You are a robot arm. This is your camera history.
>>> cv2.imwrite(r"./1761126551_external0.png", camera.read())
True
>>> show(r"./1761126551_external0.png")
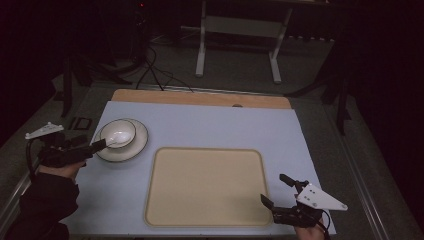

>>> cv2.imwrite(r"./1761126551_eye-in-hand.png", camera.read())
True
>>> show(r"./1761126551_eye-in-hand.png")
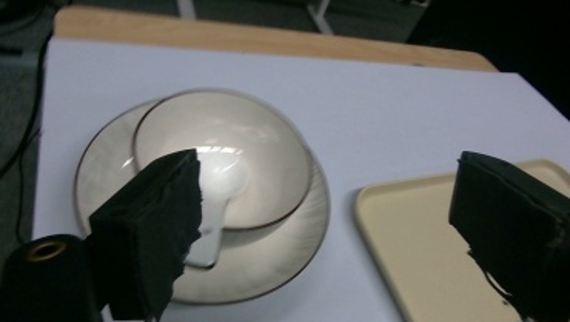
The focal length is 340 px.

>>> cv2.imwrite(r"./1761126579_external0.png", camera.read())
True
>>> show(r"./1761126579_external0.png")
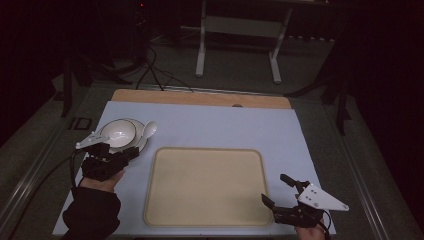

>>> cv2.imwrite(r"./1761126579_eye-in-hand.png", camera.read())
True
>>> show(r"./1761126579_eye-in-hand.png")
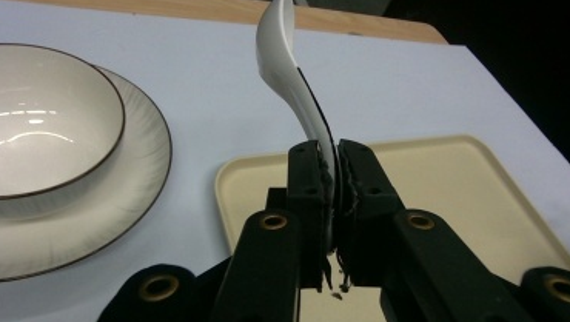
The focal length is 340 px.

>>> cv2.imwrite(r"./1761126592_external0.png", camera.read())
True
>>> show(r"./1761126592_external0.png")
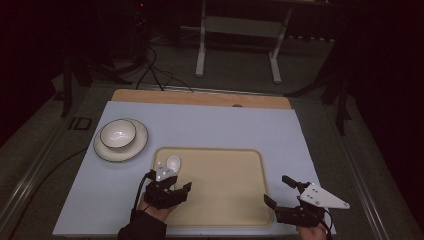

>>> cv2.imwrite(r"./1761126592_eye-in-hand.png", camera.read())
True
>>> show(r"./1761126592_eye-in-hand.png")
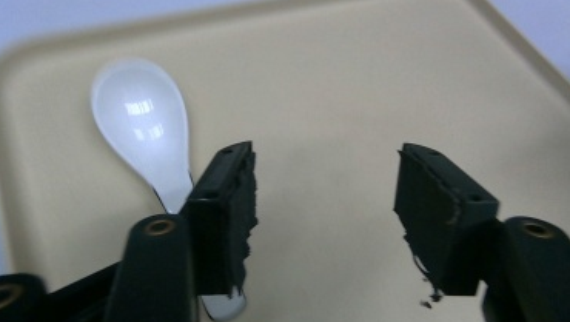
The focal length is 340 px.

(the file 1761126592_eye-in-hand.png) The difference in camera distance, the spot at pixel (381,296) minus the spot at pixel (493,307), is 0.098 metres.
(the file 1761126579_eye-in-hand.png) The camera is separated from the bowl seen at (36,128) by 0.248 metres.
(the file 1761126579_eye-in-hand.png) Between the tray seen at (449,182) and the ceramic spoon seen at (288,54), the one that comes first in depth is the ceramic spoon.
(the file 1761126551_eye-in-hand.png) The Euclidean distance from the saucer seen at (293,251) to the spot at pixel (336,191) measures 0.093 metres.
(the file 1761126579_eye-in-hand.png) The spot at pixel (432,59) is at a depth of 0.564 metres.
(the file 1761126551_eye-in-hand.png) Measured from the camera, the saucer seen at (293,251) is 0.246 metres away.
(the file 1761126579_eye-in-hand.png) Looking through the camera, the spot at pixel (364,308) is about 0.267 metres away.
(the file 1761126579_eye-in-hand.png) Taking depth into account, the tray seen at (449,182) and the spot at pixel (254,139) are 0.235 metres apart.
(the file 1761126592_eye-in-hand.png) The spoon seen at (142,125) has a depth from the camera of 0.175 metres.
